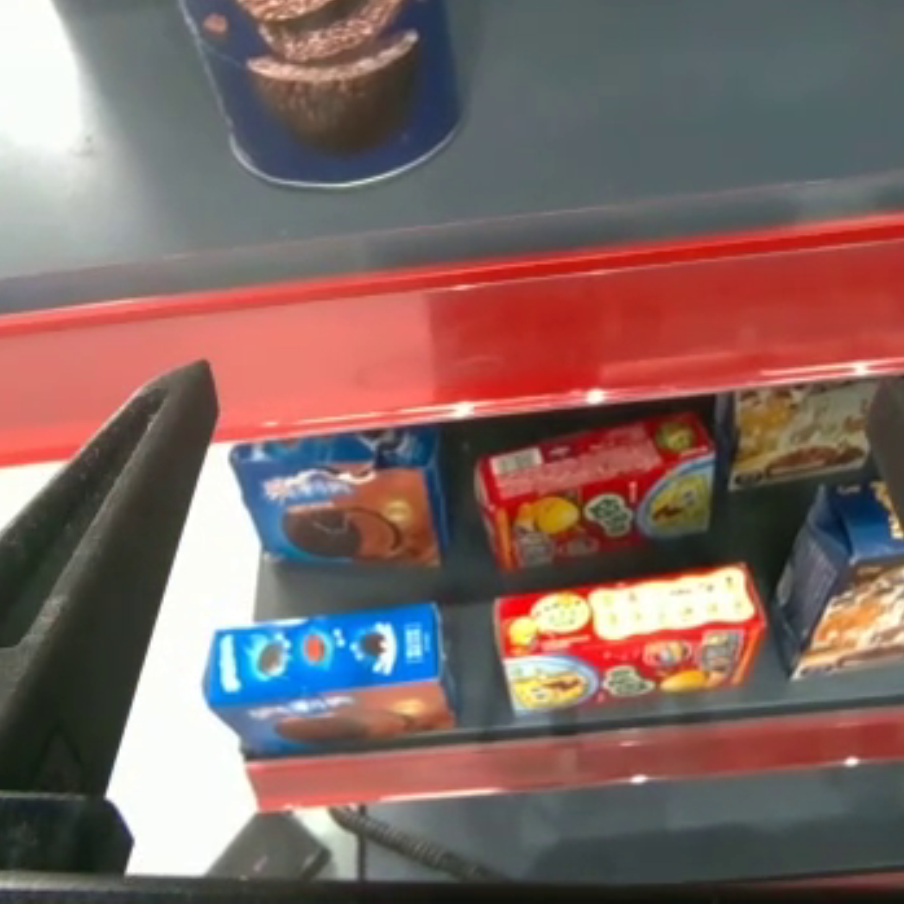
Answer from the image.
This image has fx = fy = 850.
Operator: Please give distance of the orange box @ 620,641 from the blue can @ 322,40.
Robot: 372 millimeters
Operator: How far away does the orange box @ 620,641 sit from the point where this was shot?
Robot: 482 millimeters
